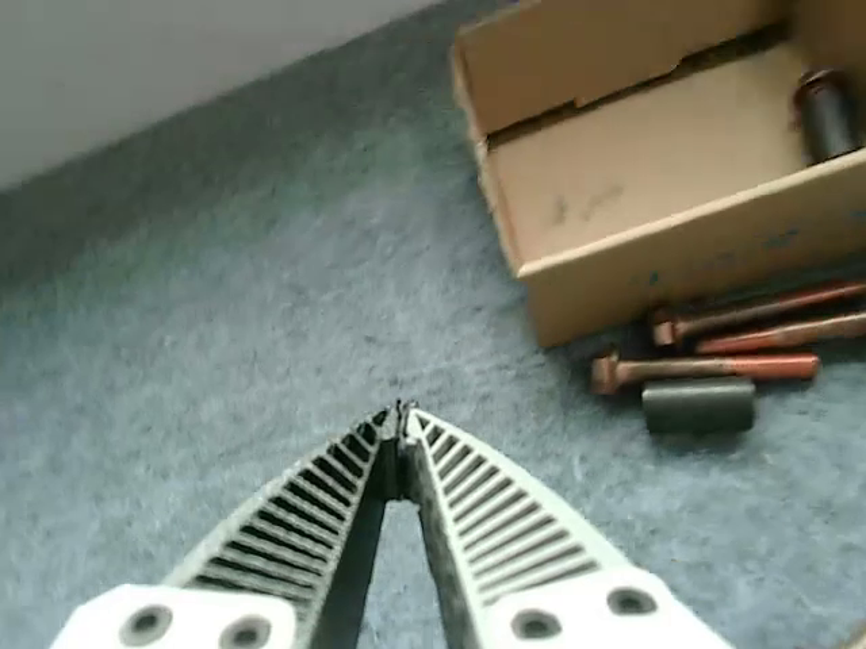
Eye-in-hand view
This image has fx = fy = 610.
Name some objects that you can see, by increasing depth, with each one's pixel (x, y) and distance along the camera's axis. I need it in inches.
1. black metal cylinder: [721, 404], 8.0 in
2. black metal cylinder: [824, 100], 9.6 in
3. cardboard box: [633, 156], 11.2 in

